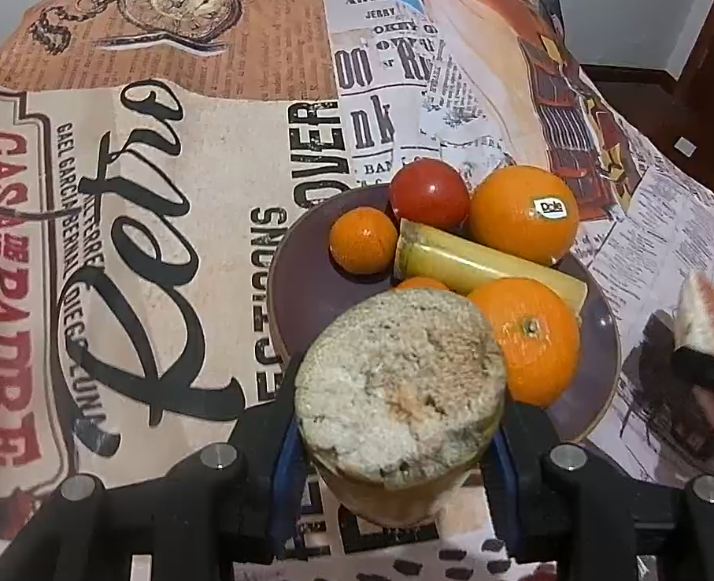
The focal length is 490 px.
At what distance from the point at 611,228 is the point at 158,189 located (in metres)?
0.319

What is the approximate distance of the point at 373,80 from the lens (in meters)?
0.392

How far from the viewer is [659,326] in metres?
0.269

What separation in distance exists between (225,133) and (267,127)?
33 millimetres

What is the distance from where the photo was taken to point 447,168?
0.275 metres

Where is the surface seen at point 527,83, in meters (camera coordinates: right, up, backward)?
(0.156, 0.189, -0.397)

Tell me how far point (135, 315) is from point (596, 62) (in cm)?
200.5

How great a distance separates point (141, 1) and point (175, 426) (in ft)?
1.322

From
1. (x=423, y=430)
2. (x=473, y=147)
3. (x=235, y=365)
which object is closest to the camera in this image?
(x=423, y=430)

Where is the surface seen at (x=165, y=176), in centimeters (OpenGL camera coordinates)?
(-12.9, 7.3, -29.9)

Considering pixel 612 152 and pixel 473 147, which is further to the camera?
pixel 612 152

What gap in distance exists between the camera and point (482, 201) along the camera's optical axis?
0.268 meters

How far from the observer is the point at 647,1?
141.5 centimetres

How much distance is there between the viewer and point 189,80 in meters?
0.355

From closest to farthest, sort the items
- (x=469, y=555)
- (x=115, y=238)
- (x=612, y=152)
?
1. (x=469, y=555)
2. (x=115, y=238)
3. (x=612, y=152)

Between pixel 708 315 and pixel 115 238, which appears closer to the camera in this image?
pixel 708 315

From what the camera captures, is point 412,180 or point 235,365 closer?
point 235,365

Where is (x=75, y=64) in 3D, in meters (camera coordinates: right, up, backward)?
(-0.247, 0.184, -0.330)

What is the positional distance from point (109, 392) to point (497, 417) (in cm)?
19.3

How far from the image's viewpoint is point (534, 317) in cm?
20.0

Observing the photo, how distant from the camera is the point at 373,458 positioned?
0.281ft

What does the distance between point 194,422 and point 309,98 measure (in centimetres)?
28.2

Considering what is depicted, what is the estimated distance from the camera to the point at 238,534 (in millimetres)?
70
